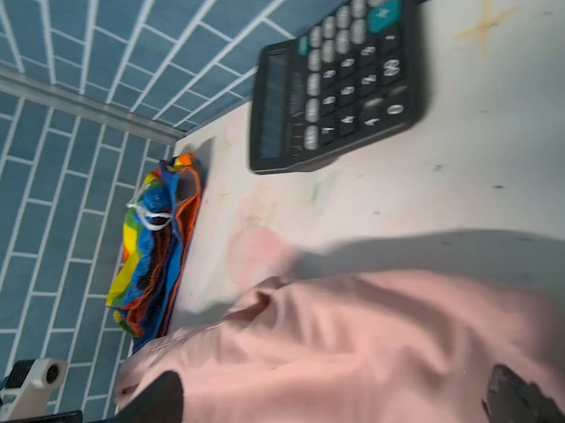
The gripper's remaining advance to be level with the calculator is 163 mm.
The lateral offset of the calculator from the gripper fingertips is 9 mm right.
